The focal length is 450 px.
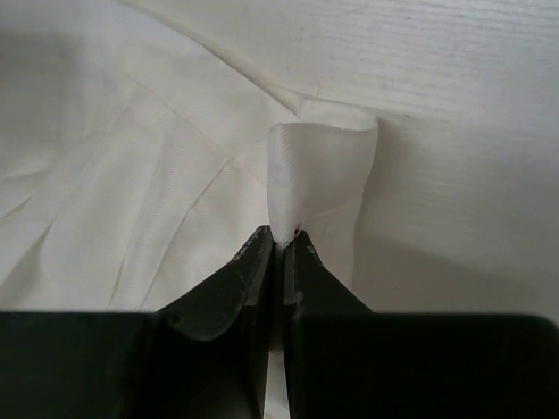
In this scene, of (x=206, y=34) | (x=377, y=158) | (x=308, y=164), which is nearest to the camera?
(x=308, y=164)

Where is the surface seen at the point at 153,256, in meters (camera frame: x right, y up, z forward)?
(-0.069, -0.025, 0.248)

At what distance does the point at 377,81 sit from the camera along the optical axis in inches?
7.39

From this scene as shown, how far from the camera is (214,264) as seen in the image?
0.233m

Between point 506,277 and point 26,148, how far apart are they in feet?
0.983

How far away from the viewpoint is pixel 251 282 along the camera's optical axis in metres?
0.100

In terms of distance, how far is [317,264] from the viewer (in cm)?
11.1

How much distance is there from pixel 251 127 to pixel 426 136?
0.084 meters

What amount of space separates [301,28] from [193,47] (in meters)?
0.057

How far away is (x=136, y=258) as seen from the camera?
25.4 cm

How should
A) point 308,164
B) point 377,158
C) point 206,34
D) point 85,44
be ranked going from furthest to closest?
1. point 85,44
2. point 206,34
3. point 377,158
4. point 308,164

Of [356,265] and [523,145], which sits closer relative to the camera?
[523,145]

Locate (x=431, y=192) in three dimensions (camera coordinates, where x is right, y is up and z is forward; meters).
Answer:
(0.065, 0.007, 0.187)

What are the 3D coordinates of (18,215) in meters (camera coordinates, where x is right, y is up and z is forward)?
(-0.172, -0.004, 0.300)

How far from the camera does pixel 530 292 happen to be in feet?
0.580

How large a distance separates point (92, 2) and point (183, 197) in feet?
0.386

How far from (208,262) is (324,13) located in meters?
0.135

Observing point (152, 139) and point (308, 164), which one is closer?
point (308, 164)

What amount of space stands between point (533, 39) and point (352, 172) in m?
0.083

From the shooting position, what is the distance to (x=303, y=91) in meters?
0.205

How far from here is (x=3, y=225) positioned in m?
0.303

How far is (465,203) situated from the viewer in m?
0.182

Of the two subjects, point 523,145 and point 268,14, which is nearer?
point 523,145
